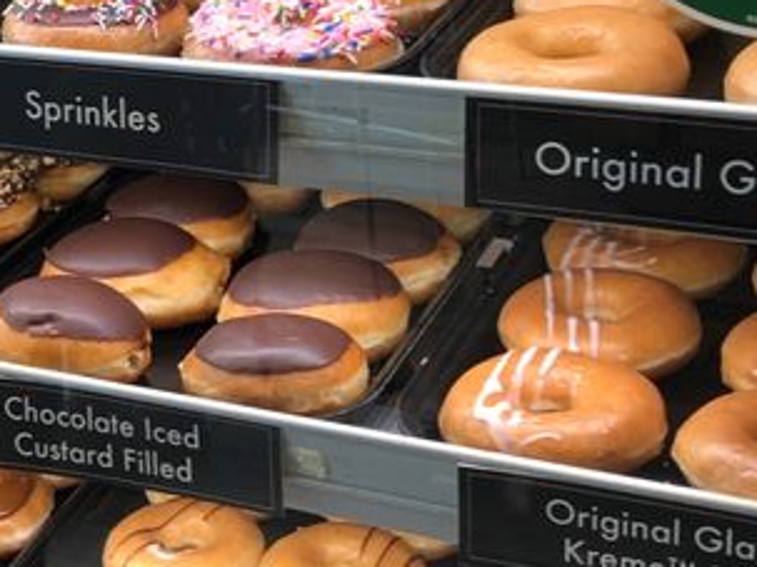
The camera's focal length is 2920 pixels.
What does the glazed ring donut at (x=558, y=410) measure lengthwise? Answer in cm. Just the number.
9.2

